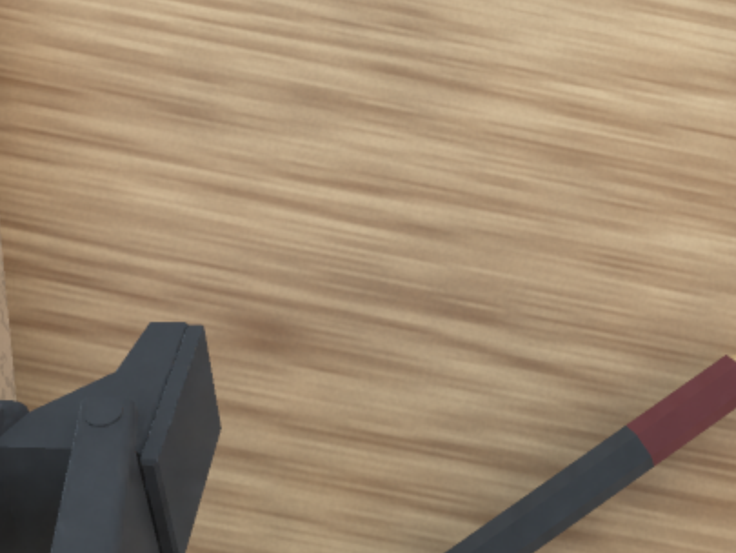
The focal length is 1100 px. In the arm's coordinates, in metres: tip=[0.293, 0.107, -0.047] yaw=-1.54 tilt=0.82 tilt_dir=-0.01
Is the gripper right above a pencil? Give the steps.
Pencil: at (566, 497)
Where the gripper would land if lowered vertically: (473, 395)
Gap right in the picture ≈ 0.015 m
Gap up in the picture ≈ -0.017 m
Picture right, in the arm's axes = (cos(yaw), sin(yaw)) = (cos(-1.54), sin(-1.54)) = (0.031, -1.000)
Picture up, in the arm's axes = (-sin(yaw), cos(yaw)) = (1.000, 0.031)
Move = gap right * picture right + gap up * picture up = 0.015 * (0.031, -1.000) + (-0.017) * (1.000, 0.031) = (-0.017, -0.016) m
Target = tip + move = (0.293, 0.107) + (-0.017, -0.016) = (0.276, 0.091) m
Length of the move = sqrt((-0.017)^2 + (-0.016)^2) = 0.023 m
Lined up (within 0.02 m)? 0.023 >= 0.02, so no
